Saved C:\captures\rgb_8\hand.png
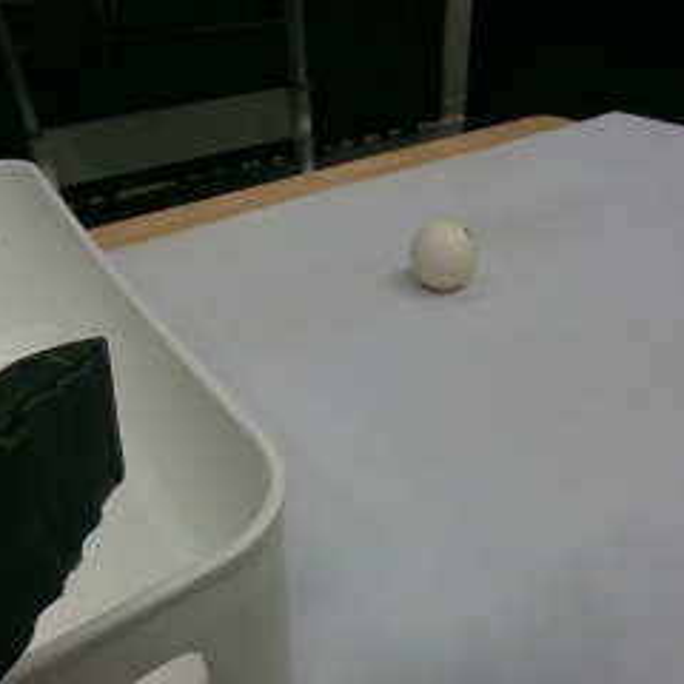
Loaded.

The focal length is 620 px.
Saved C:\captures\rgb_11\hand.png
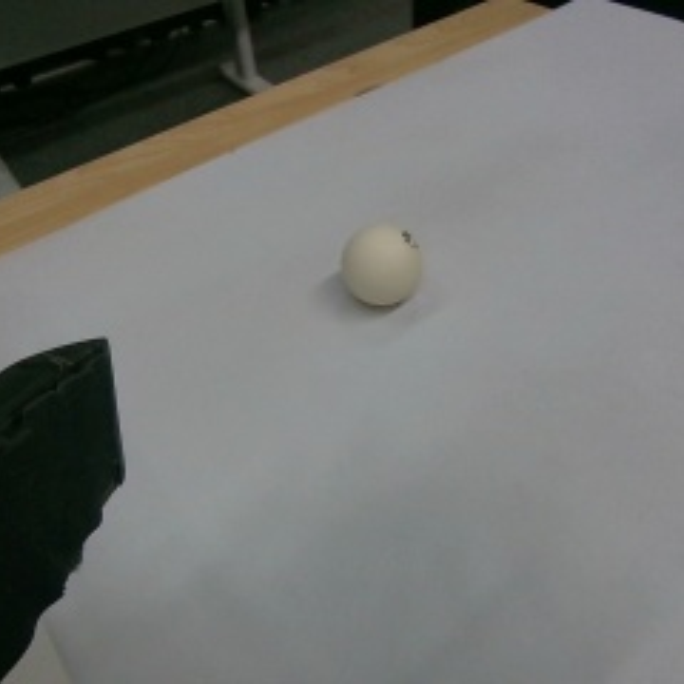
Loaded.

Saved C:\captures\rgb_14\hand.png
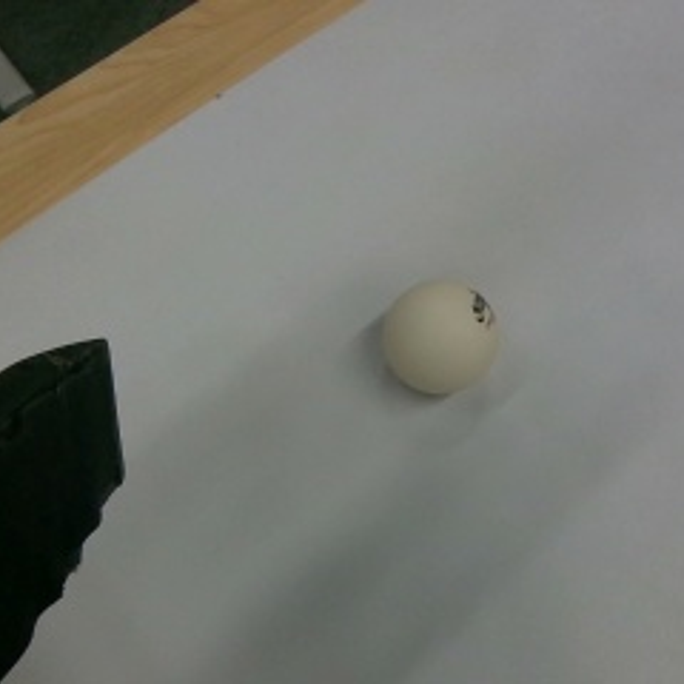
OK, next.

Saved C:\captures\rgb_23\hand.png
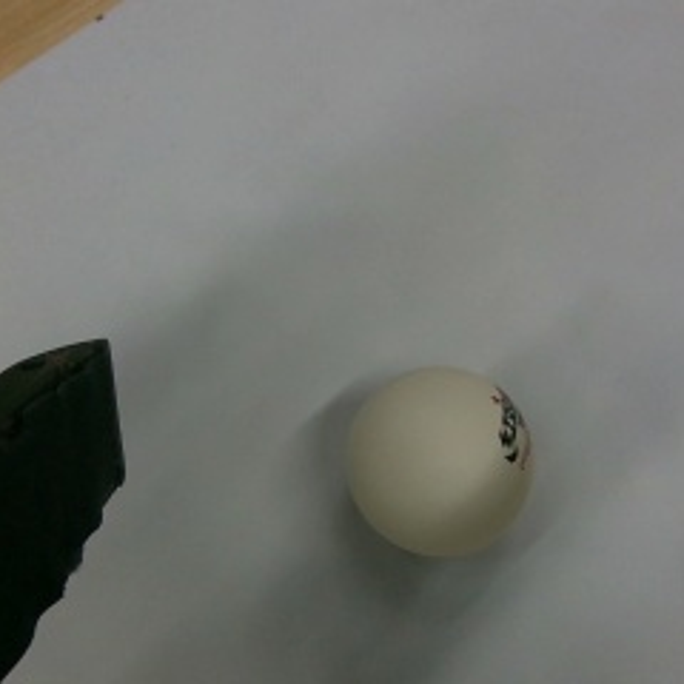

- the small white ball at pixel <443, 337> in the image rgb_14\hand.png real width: 4 cm
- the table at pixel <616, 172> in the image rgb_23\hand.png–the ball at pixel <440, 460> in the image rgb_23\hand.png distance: 11 cm
